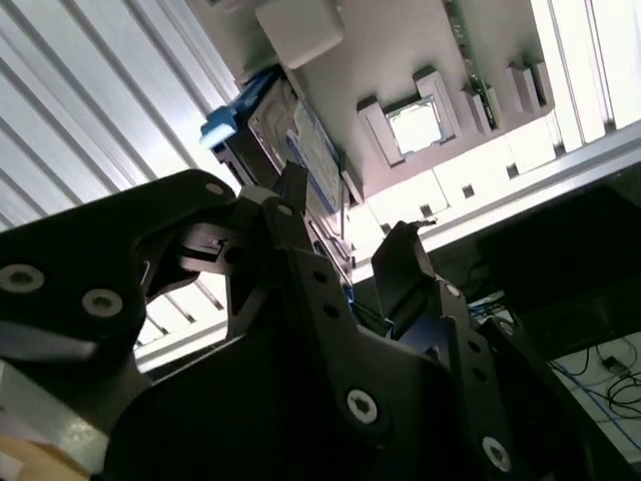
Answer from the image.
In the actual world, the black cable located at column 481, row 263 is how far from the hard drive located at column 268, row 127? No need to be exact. About 130 cm
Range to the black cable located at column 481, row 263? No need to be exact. About 135 cm
